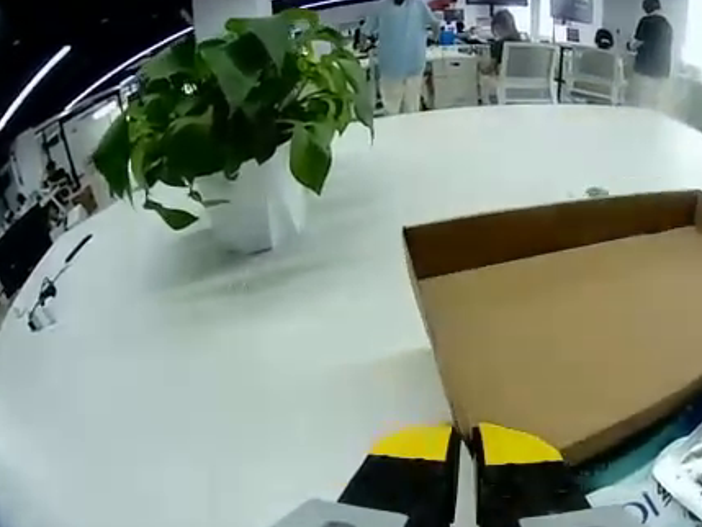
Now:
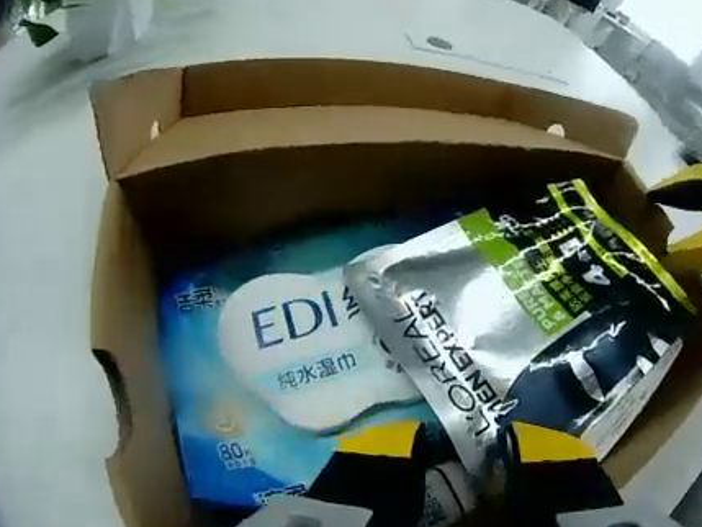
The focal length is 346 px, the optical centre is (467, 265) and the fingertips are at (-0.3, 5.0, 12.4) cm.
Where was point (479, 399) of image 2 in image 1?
out of view
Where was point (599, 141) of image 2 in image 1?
out of view
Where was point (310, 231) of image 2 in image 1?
[622, 448]
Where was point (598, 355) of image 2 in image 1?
out of view
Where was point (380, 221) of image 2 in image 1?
[669, 426]
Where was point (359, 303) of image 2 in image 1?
[670, 493]
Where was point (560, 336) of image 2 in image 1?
out of view
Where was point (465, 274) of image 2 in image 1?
out of view
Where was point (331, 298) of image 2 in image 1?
[650, 496]
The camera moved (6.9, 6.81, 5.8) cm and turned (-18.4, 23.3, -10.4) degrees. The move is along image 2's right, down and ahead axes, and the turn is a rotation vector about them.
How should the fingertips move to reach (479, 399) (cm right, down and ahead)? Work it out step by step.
Match in image 1: out of view, so can't triangulate
Depth ≈ 12.4 cm
Right of the camera ≈ 0.5 cm
Down from the camera ≈ 5.1 cm
Offset = (right, down, depth) − fingertips = (0.5, 5.1, 12.4) − (-0.3, 5.0, 12.4) = (0.8, 0.1, 0.0) cm
If I closed now, would that point be between the fingertips? yes
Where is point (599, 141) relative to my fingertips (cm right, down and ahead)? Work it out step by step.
Match in image 1: out of view, so can't triangulate
Depth ≈ 24.4 cm
Right of the camera ≈ 10.3 cm
Down from the camera ≈ -9.7 cm
Offset = (right, down, depth) − fingertips = (10.3, -9.7, 24.4) − (-0.3, 5.0, 12.4) = (10.6, -14.7, 12.0) cm
If I closed now, would that point be between the fingertips? no
